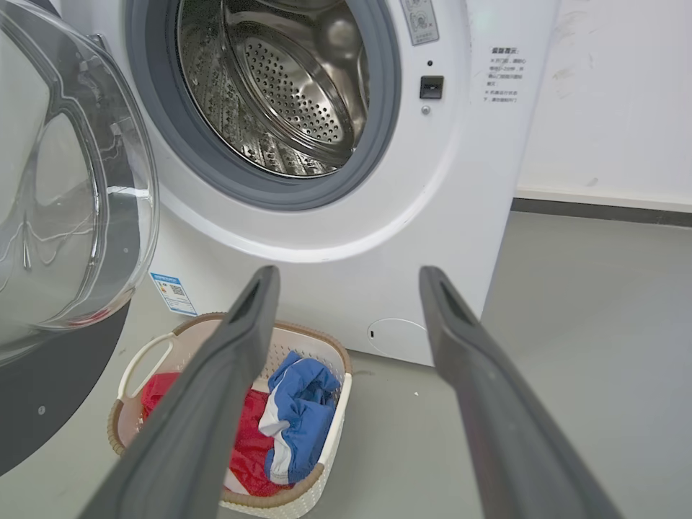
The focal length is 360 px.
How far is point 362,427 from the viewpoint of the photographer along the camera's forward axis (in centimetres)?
58.7

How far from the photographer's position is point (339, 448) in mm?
563

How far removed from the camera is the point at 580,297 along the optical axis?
77.4 cm

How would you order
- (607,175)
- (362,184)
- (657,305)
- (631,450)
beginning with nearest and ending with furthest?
(362,184), (631,450), (657,305), (607,175)

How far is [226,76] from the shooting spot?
780 millimetres

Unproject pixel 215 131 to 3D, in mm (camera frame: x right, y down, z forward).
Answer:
(-203, -198, 543)

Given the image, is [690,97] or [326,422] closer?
[326,422]

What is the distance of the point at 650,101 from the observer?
78.7 centimetres

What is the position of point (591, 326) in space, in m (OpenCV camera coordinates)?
(0.495, 0.135, 0.716)

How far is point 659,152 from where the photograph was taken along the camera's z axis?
0.84 metres

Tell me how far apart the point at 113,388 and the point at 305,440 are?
0.44m

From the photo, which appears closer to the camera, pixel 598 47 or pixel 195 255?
pixel 195 255

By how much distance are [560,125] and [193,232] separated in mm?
880

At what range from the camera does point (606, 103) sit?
814mm

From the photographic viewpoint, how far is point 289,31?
0.71 meters

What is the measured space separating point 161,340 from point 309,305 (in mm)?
237

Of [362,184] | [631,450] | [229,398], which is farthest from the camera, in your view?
[631,450]

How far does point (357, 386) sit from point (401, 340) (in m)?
0.12

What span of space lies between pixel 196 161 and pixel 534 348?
2.238 ft

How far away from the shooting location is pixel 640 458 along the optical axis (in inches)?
20.57

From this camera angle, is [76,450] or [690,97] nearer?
[76,450]

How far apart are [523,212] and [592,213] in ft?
0.57

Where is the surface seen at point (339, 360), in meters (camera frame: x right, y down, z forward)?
(-0.011, 0.151, 0.531)
